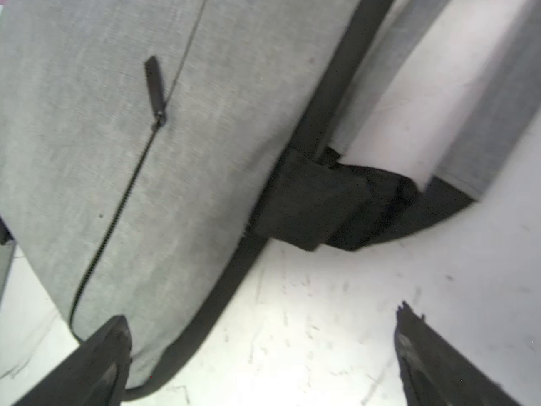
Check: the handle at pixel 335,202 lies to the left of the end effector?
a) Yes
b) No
b
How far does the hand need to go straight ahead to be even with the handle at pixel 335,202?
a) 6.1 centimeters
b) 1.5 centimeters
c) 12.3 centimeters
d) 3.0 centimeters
d
